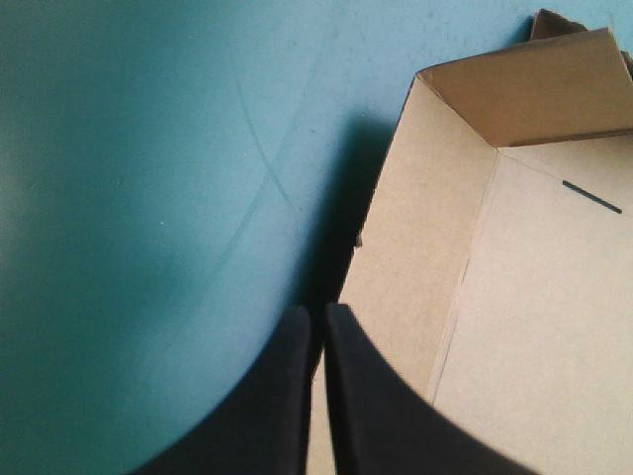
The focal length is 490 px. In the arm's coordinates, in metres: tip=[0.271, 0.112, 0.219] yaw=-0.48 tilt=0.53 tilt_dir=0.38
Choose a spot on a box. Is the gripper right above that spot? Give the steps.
Box: at (489, 284)
Spot straight below the gripper: (215, 284)
Offset right in the image ≈ 0.176 m
Offset up in the image ≈ -0.012 m
Image right, in the arm's axes = (cos(yaw), sin(yaw)) = (cos(-0.48), sin(-0.48)) = (0.887, -0.462)
Image up, in the arm's axes = (-sin(yaw), cos(yaw)) = (0.462, 0.887)
Move = offset right × image right + offset up × image up = 0.176 × (0.887, -0.462) + (-0.012) × (0.462, 0.887) = (0.151, -0.092) m
Goal = tip + move = (0.271, 0.112) + (0.151, -0.092) = (0.422, 0.020) m
Length of the move = √(0.151² + (-0.092)²) = 0.177 m
Lined up (within 0.02 m)? 0.177 ≥ 0.02, so no
